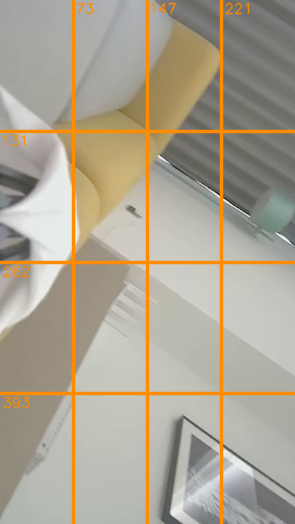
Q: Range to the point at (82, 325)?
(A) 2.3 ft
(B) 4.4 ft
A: (B)
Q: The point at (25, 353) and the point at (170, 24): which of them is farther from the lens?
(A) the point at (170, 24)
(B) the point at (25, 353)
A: (A)
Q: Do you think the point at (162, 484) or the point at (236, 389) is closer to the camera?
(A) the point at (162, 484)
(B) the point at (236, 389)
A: (A)
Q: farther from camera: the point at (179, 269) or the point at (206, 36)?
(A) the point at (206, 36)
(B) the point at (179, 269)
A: (A)
